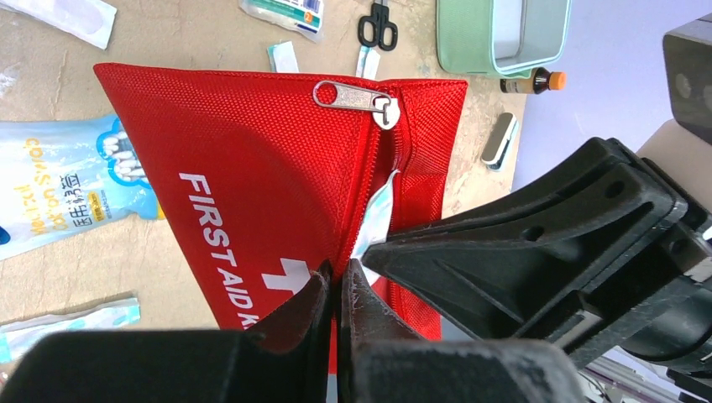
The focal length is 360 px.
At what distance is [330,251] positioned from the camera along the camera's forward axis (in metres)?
0.14

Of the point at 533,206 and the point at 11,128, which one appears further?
the point at 11,128

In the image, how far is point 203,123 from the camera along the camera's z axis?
0.444 ft

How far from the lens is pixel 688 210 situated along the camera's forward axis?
129mm

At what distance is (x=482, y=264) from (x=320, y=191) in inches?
3.25

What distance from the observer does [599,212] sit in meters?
0.13

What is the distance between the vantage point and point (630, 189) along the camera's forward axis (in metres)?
0.12

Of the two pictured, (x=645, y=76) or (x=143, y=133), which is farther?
(x=645, y=76)

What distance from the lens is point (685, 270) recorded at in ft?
0.39

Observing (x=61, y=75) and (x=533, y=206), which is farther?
(x=61, y=75)

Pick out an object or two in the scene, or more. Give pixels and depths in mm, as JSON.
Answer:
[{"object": "pouch", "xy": [252, 143], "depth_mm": 134}]

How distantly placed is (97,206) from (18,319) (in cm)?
10.1

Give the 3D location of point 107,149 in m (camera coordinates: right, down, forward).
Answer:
(-0.184, -0.041, 0.259)

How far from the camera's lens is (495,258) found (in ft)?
0.52

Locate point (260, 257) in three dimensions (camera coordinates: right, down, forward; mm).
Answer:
(-48, 25, 171)

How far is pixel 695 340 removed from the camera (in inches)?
5.76

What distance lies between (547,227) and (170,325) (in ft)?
1.11

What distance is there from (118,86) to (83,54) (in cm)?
16.0
